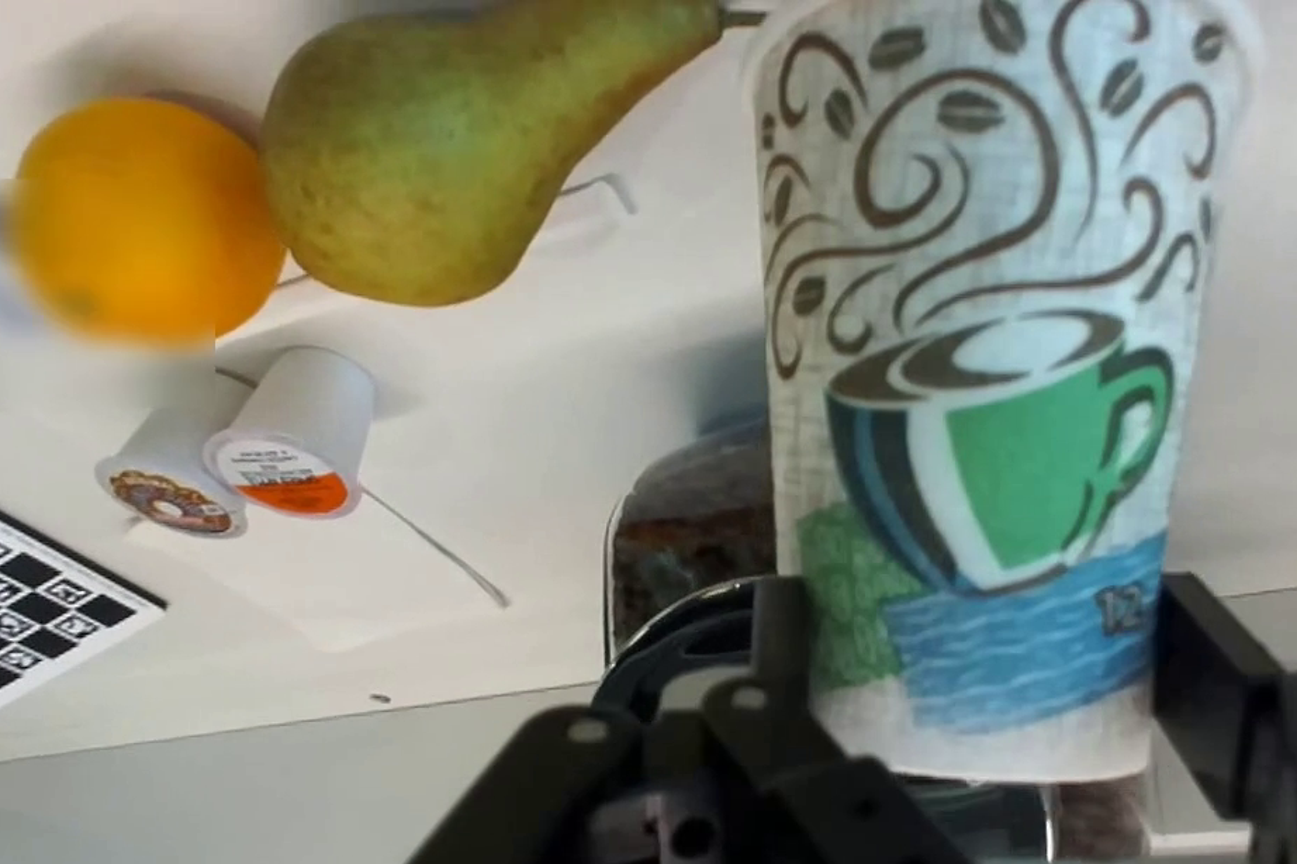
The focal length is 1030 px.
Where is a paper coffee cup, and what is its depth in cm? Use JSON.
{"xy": [995, 131], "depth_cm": 12.1}
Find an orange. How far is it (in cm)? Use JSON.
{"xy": [145, 241], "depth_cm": 26.8}
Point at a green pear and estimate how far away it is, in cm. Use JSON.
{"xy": [439, 114], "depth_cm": 23.9}
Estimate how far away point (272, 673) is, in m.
0.62
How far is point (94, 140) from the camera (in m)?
0.27
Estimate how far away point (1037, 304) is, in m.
0.13
